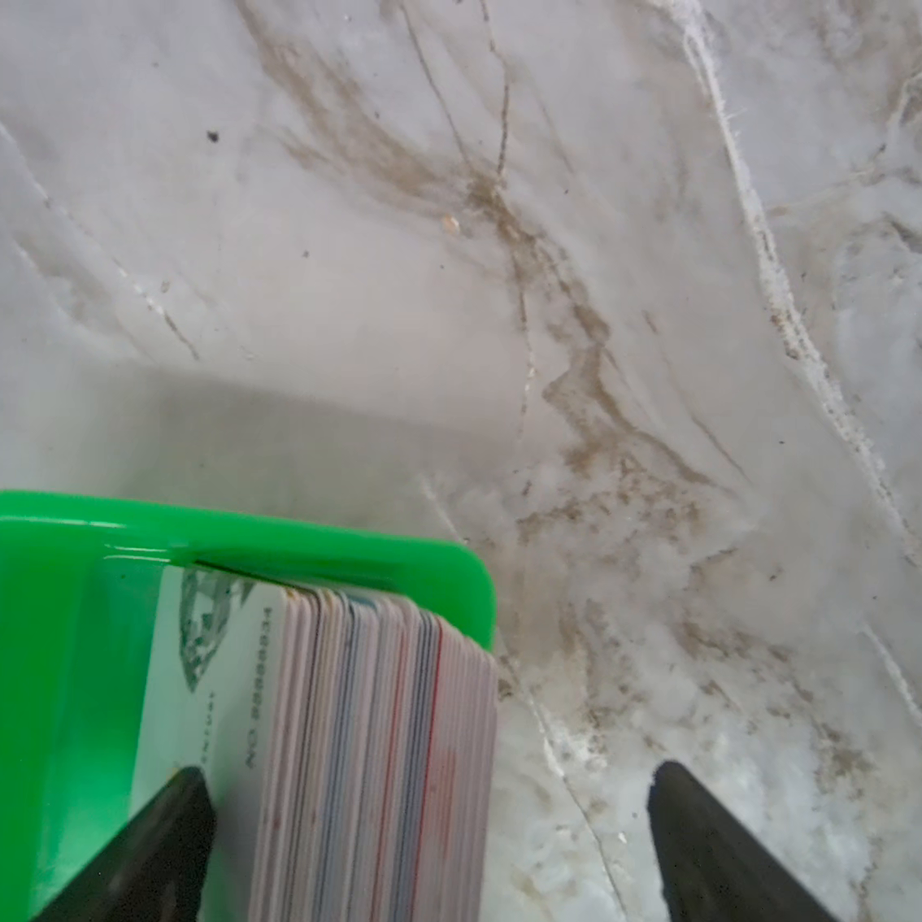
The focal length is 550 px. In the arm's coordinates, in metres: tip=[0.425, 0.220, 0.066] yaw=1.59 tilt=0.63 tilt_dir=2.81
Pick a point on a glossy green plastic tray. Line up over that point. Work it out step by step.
Glossy green plastic tray: pixel (15, 750)
Going straight down, the gripper lands at: (392, 716)
Offset right in the image ≈ -0.084 m
Offset up in the image ≈ -0.002 m
Image right, in the arm's axes = (cos(yaw), sin(yaw)) = (cos(1.59), sin(1.59)) = (-0.019, 1.000)
Image up, in the arm's axes = (-sin(yaw), cos(yaw)) = (-1.000, -0.019)
Move = offset right * image right + offset up * image up = -0.084 * (-0.019, 1.000) + (-0.002) * (-1.000, -0.019) = (0.004, -0.084) m
Target = tip + move = (0.425, 0.220) + (0.004, -0.084) = (0.429, 0.136) m
Length of the move = sqrt(0.004^2 + (-0.084)^2) = 0.084 m
Lined up to begin with (within 0.02 m)? 0.084 >= 0.02, so no
